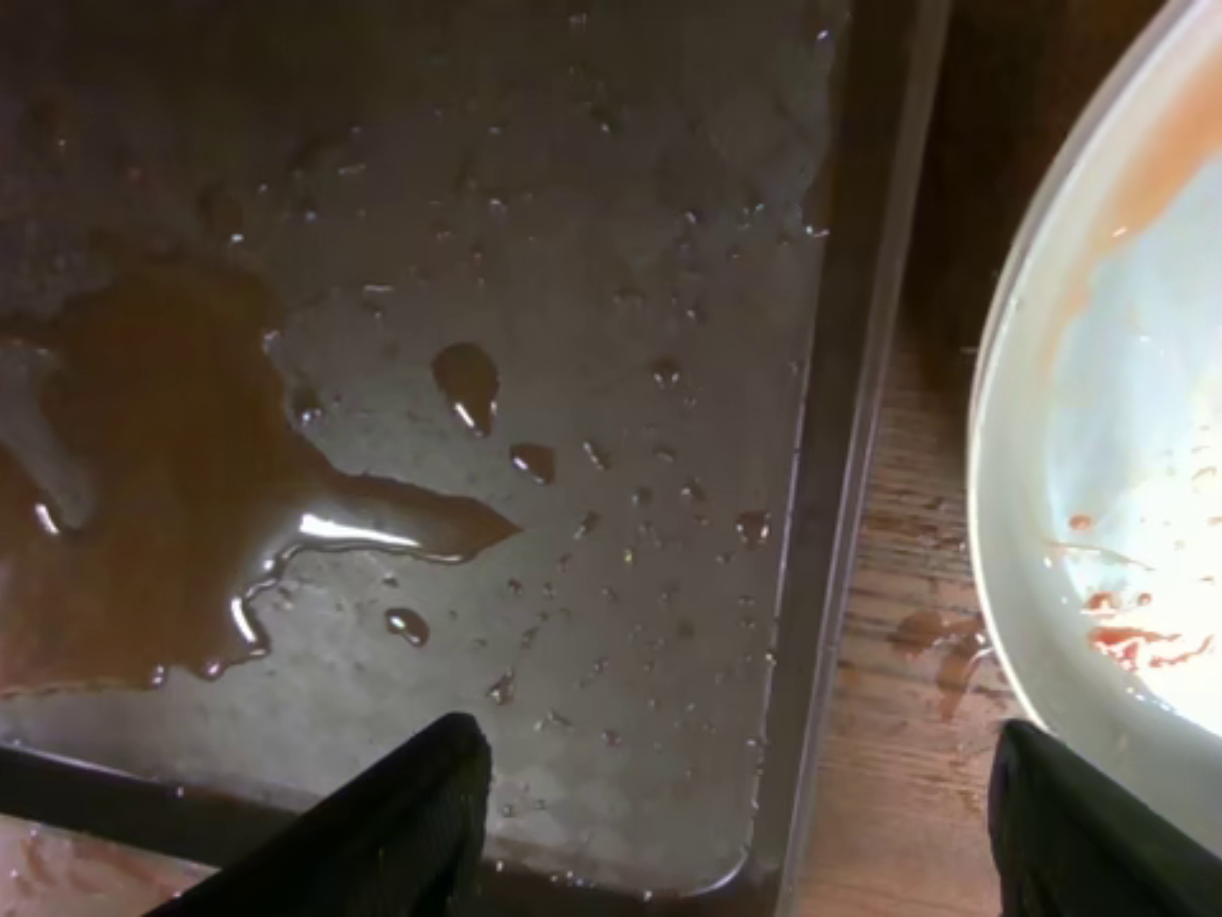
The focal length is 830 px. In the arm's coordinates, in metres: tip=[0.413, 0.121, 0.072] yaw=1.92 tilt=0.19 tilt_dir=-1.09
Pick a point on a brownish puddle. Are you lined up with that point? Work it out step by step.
Brownish puddle: at (156, 485)
Spot straight below the gripper: (809, 461)
Offset right in the picture ≈ -0.161 m
Offset up in the picture ≈ -0.024 m
Picture right, in the arm's axes = (cos(yaw), sin(yaw)) = (cos(1.92), sin(1.92)) = (-0.342, 0.940)
Picture up, in the arm's axes = (-sin(yaw), cos(yaw)) = (-0.940, -0.342)
Move = offset right · picture right + offset up · picture up = -0.161 · (-0.342, 0.940) + (-0.024) · (-0.940, -0.342) = (0.078, -0.143) m
Target = tip + move = (0.413, 0.121) + (0.078, -0.143) = (0.491, -0.022) m
Length of the move = √(0.078² + (-0.143)²) = 0.163 m
Lined up (within 0.02 m)? 0.163 ≥ 0.02, so no
